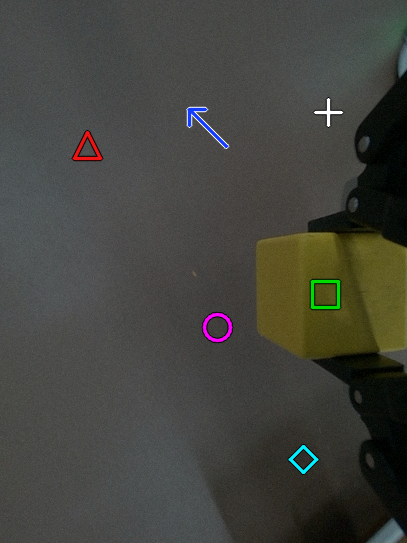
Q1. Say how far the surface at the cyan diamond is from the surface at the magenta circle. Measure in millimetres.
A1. 250

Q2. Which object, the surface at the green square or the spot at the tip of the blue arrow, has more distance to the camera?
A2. spot at the tip of the blue arrow

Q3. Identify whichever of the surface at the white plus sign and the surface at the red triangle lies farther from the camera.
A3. surface at the white plus sign

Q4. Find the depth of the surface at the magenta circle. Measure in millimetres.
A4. 441

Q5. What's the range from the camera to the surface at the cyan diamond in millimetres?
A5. 489

